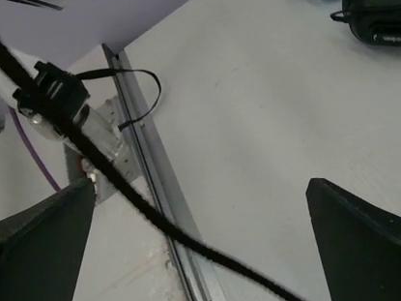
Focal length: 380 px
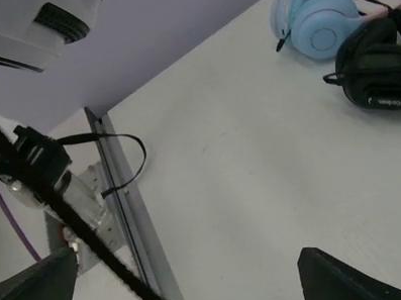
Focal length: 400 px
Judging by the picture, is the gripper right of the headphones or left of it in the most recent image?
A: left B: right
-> A
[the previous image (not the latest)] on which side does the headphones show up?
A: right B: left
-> A
